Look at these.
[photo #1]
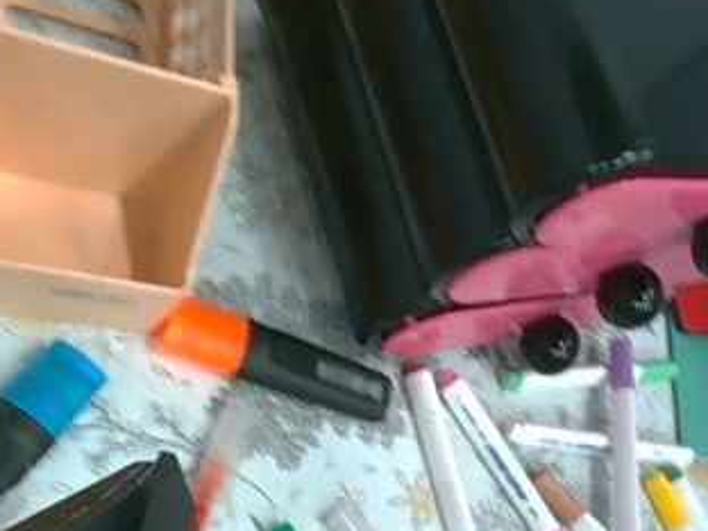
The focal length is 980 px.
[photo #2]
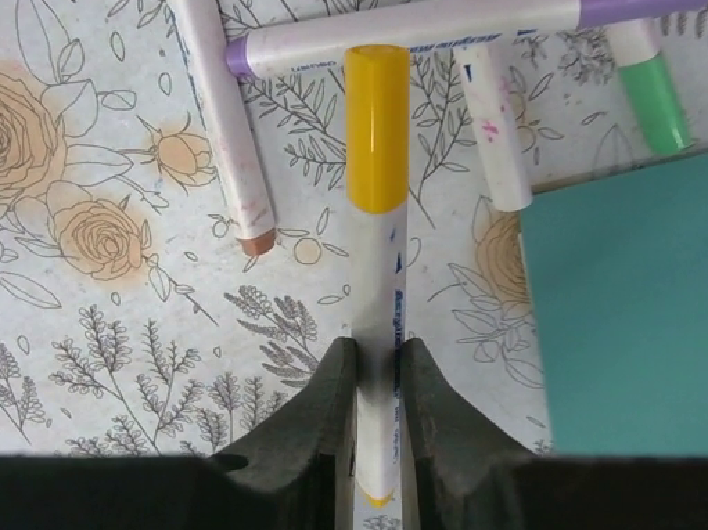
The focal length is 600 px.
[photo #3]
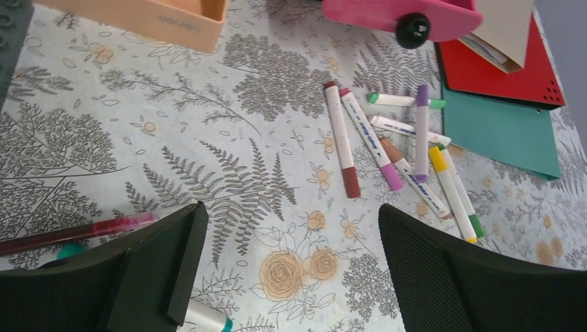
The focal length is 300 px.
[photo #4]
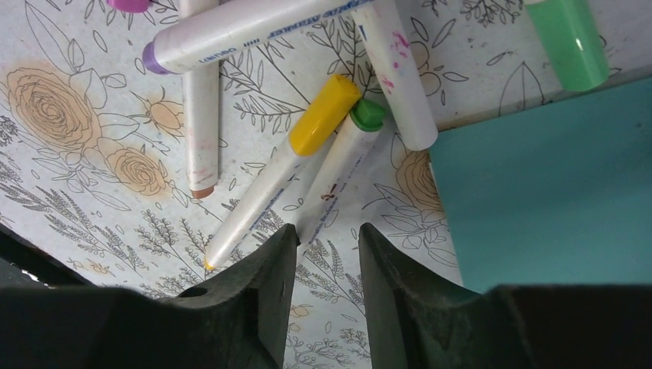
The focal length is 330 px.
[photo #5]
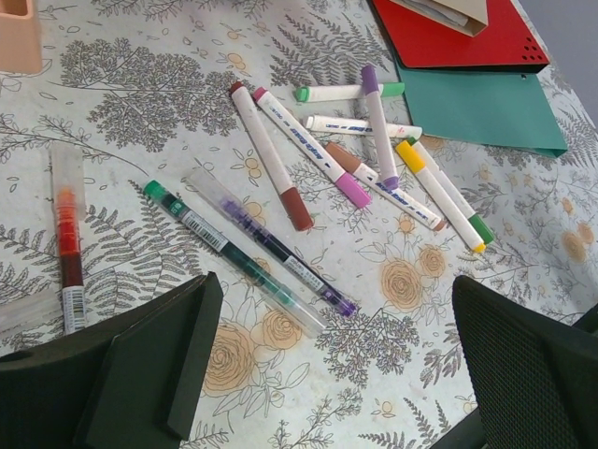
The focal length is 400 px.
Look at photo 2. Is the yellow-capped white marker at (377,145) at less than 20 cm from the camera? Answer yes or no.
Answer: yes
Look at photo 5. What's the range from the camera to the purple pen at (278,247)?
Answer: 27.0 cm
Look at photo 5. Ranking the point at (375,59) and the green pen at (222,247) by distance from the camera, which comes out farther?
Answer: the point at (375,59)
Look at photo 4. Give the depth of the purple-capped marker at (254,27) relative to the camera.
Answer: 8.9 cm
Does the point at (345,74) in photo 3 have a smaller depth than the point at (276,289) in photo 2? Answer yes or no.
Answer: no
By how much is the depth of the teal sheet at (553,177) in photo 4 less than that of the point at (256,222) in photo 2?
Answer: 5.8 cm
